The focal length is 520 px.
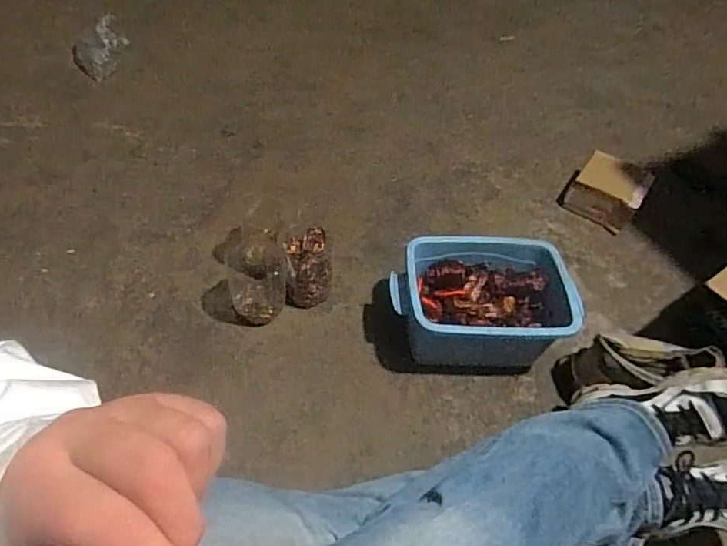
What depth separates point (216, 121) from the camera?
1369 mm

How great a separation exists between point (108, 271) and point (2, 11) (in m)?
1.48

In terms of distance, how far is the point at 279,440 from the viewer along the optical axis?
0.85 meters

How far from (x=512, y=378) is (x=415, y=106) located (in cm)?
82.7

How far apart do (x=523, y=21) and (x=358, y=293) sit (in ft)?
3.50

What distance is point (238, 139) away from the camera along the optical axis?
4.349 ft

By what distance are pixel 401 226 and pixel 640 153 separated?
1.914 feet

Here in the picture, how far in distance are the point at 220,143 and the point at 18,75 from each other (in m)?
0.86

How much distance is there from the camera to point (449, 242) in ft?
3.05

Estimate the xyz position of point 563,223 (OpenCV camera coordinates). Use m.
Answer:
(0.411, -0.103, 1.136)

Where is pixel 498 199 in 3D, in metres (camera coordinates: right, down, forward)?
(0.292, -0.161, 1.188)

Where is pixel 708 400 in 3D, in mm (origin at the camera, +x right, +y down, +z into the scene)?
(413, 153, 681)

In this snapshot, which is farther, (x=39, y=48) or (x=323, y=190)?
(x=39, y=48)

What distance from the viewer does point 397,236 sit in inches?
44.63

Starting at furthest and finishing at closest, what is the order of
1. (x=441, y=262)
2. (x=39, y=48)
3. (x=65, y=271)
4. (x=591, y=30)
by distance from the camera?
(x=39, y=48), (x=591, y=30), (x=65, y=271), (x=441, y=262)

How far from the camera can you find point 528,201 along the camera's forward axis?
117.9 cm

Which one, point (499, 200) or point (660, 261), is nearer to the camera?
point (660, 261)

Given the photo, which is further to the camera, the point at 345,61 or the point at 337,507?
the point at 345,61

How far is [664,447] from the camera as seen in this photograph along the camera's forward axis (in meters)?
0.69

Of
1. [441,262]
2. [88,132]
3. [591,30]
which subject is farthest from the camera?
[591,30]

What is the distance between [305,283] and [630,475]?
0.57 metres

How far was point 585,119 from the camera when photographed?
131.2 centimetres

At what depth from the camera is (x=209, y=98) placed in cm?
144.5
